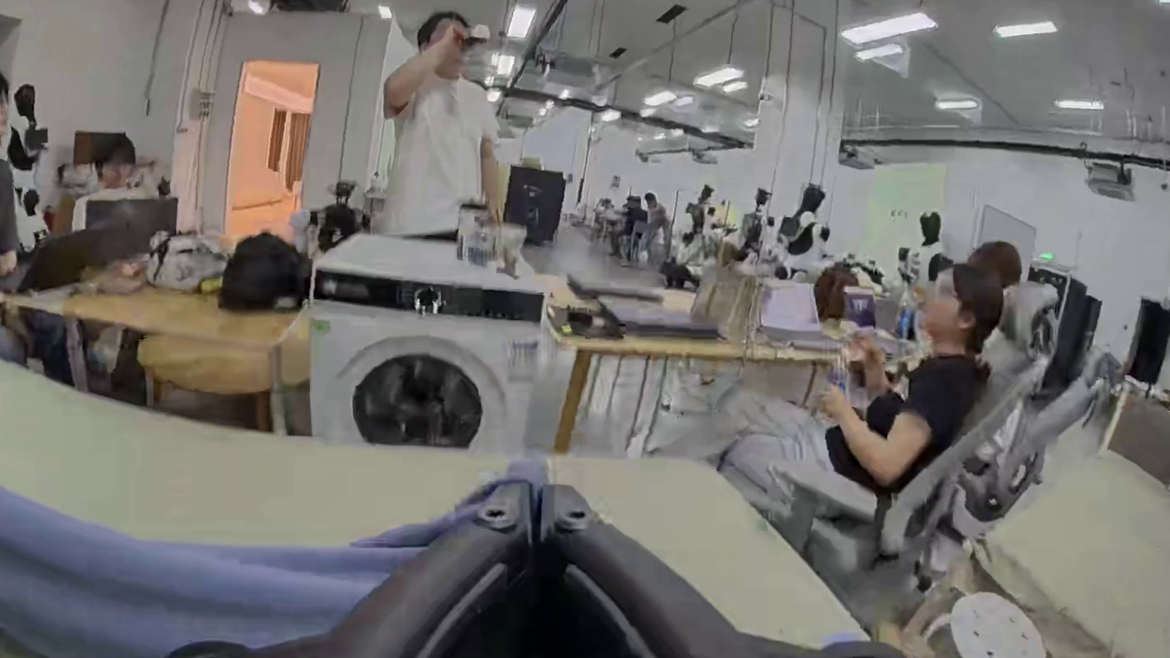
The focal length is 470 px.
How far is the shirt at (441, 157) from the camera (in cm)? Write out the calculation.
Actual size ~ 31.3 cm
Opposite edges: (395, 152), (480, 162)
Size in the image = sqrt((480 - 395)**2 + (162 - 152)**2) = 86 px
Distance from the camera = focal length * actual size / size in the image = 470 * 31.3 / 86 = 171.1 cm
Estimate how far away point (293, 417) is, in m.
1.167
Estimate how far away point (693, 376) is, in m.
3.059
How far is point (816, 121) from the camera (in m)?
5.308
